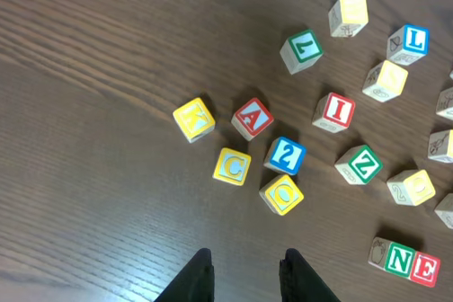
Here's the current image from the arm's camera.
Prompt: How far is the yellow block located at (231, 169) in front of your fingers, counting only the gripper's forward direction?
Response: Roughly 174 mm.

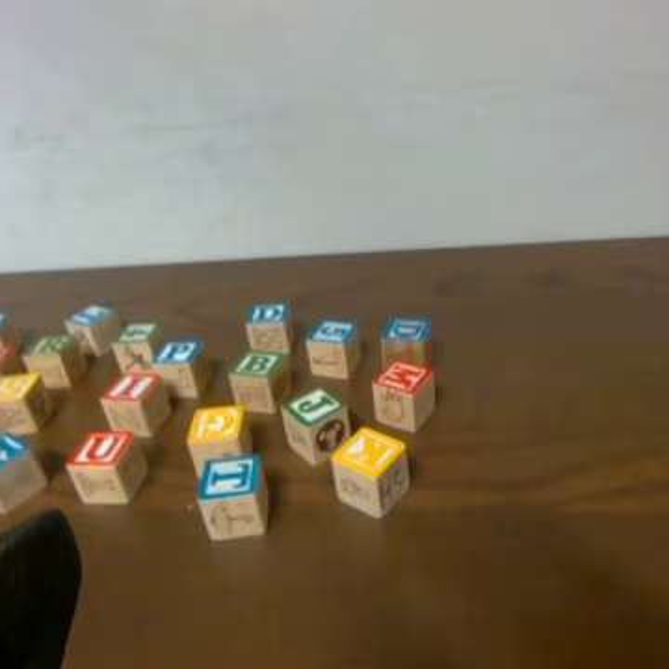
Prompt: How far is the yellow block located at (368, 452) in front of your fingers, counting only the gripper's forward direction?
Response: Roughly 194 mm.

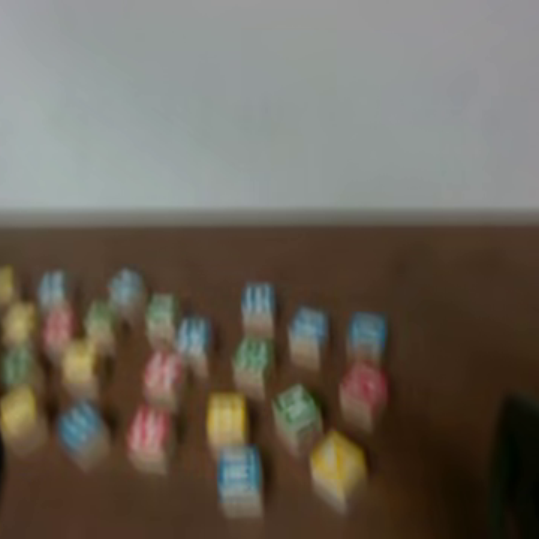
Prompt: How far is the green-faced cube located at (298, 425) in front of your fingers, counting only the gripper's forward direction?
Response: Roughly 226 mm.

